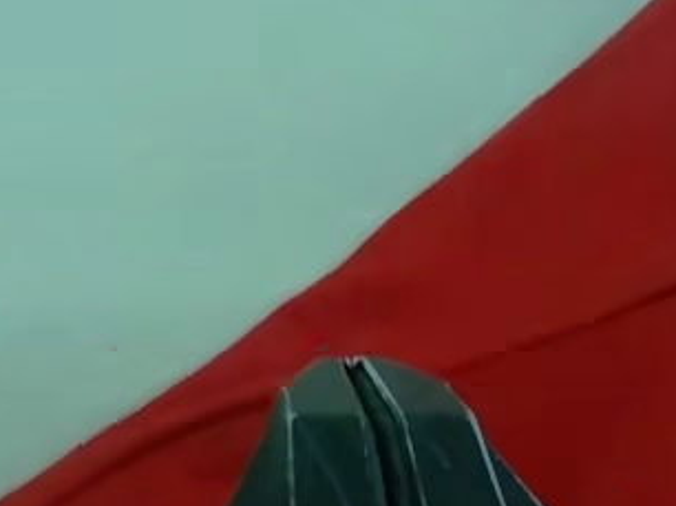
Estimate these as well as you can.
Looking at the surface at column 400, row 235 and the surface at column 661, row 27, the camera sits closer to the surface at column 400, row 235.
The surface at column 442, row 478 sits 6.8 centimeters from the camera.
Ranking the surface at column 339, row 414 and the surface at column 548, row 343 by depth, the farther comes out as the surface at column 548, row 343.
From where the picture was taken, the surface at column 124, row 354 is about 13.7 centimeters away.
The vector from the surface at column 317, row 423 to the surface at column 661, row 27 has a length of 16.7 centimeters.
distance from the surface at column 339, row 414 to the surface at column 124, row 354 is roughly 7.2 centimeters
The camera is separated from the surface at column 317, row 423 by 7.2 centimeters.
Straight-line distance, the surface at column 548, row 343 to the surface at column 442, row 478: 6.6 centimeters.
